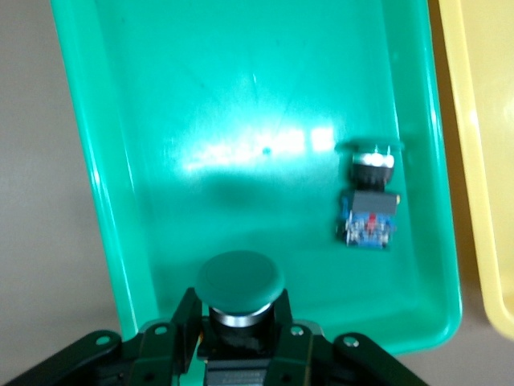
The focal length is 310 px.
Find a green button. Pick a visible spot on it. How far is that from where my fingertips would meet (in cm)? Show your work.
Where the fingertips would meet: at (238, 307), depth ≈ 16.4 cm
Green button: at (238, 281), depth ≈ 13.3 cm
Forward = object depth - fingertip depth = 13.3 - 16.4 = -3.1 cm
Right of the fingertips ≈ 0.2 cm
Down from the fingertips ≈ -2.2 cm
Distance = √(forward² + right² + down²) = √((-3.1)² + 0.2² + (-2.2)²) = 3.8 cm
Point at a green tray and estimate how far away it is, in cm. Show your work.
Pixel: (218, 108)
Opposite edges: (90, 176), (446, 176)
Apparent size = 446 - 90 = 356 px
Physical size ≈ 25.1 cm
Distance = focal length × physical size / apparent size = 310 × 25.1 / 356 = 21.9 cm
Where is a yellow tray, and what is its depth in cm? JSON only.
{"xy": [477, 26], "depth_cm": 24.0}
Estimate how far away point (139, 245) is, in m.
0.24
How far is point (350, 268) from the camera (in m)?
0.25
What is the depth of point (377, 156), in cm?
21.9
